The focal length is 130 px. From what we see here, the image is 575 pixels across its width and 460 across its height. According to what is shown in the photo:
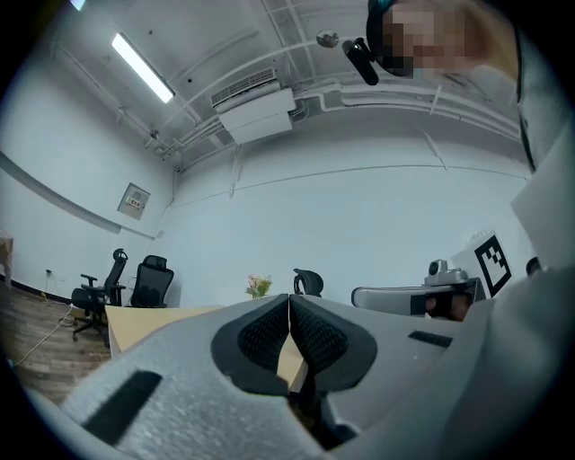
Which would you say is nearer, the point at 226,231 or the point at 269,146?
the point at 226,231

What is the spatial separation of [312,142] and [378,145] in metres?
0.81

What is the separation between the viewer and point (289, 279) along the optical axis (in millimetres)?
1105

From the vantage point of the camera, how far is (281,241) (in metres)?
1.25

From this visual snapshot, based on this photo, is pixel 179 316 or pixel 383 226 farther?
pixel 383 226

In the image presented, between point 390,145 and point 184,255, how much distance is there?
2986mm

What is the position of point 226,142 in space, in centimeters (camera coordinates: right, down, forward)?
(-108.2, -154.0, 208.0)

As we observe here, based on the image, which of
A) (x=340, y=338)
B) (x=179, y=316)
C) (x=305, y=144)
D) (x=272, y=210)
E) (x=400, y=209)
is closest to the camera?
(x=340, y=338)

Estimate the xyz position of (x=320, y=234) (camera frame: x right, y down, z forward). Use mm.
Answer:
(284, 50, 1151)

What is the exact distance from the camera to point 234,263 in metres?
1.33

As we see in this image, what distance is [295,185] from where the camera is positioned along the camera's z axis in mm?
1408

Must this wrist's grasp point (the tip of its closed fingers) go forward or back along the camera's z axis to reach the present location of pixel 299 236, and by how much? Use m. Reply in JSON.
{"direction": "forward", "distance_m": 1.094}

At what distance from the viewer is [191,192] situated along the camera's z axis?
2.10 metres

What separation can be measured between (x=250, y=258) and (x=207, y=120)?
6.898 ft

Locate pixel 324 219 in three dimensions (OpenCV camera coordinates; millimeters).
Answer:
(332, -76, 1180)

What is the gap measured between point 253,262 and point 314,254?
584mm

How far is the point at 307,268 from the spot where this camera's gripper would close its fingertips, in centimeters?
103.1

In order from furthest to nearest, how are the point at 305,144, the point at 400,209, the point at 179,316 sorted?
the point at 305,144 > the point at 400,209 > the point at 179,316

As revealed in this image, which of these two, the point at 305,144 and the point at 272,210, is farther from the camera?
the point at 305,144

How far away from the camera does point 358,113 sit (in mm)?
1516

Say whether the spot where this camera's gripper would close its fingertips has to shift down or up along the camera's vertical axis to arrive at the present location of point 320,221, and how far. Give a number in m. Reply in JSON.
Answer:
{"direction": "up", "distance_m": 0.114}

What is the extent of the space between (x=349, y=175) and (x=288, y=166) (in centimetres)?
69.5

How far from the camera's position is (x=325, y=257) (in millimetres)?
1072

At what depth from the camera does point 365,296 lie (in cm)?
12.8

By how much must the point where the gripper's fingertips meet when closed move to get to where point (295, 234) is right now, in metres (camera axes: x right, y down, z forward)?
(0.062, 0.008, 1.114)

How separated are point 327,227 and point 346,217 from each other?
187mm

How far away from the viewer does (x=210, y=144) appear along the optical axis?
2057mm
